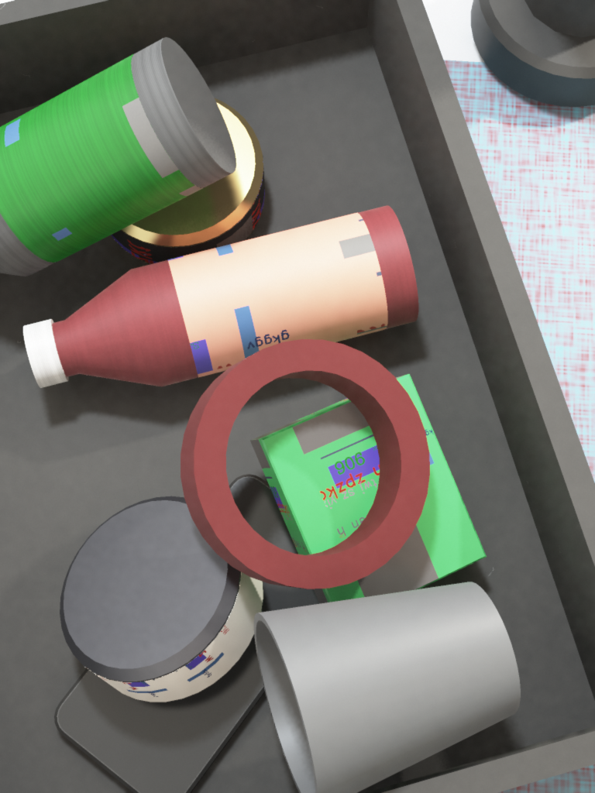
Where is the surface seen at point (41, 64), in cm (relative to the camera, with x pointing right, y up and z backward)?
(-12.8, 16.6, -60.6)

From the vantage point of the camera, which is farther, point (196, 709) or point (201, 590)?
point (196, 709)

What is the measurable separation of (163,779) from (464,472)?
0.197 m

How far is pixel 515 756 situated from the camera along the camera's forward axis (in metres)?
0.470

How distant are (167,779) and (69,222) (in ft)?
0.812

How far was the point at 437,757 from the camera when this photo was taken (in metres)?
0.538

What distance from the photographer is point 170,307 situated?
542 mm

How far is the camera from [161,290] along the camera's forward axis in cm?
54.5

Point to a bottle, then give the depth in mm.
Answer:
[235, 303], 544 mm

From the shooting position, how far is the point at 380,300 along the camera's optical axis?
555 millimetres

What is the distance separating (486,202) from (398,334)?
0.088m

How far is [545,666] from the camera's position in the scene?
55.1cm

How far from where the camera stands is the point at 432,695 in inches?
17.75

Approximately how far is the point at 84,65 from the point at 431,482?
0.278 metres

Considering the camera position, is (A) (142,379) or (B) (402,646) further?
(A) (142,379)

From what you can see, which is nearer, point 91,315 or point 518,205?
point 91,315

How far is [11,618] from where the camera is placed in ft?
1.827

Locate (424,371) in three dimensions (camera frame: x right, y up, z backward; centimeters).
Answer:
(6.2, 1.2, -59.3)
